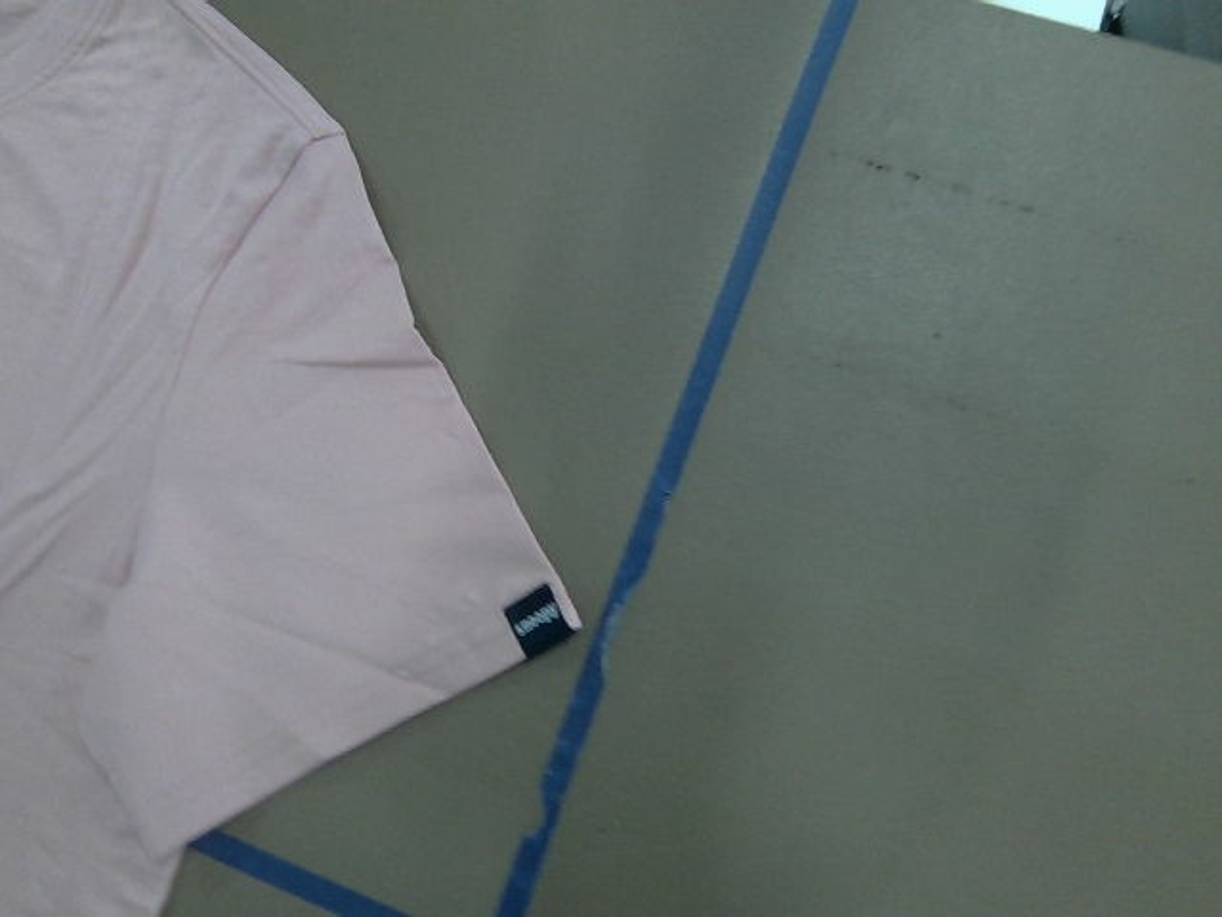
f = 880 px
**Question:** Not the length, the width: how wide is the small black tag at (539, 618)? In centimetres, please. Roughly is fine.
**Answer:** 2 centimetres or so.

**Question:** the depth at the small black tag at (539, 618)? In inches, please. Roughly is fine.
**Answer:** I'd estimate 13 inches.

